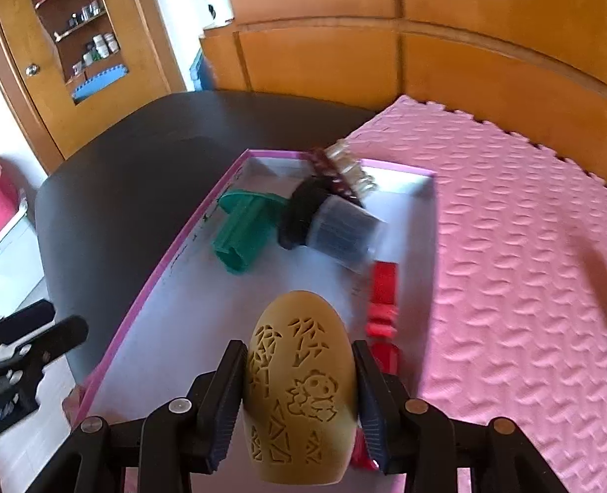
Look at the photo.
I'm trying to figure out if the surface at x=398, y=396 or the surface at x=374, y=58 is closer to the camera. Which?
Answer:
the surface at x=398, y=396
I'm trying to figure out if the surface at x=258, y=23 or the surface at x=441, y=161 is closer to the camera. Which?
Answer:
the surface at x=441, y=161
I'm trying to figure out if the surface at x=91, y=182 or the surface at x=340, y=8 is closer to the camera. Which?
Answer:
the surface at x=340, y=8
Using depth, how far is the surface at x=374, y=58 from the surface at x=398, y=396?
Answer:
50.6 centimetres
From this vantage point, how far off is the surface at x=322, y=305?
Answer:
11.1 centimetres
need distance the surface at x=340, y=8 to the surface at x=441, y=161
Answer:
32.4 centimetres
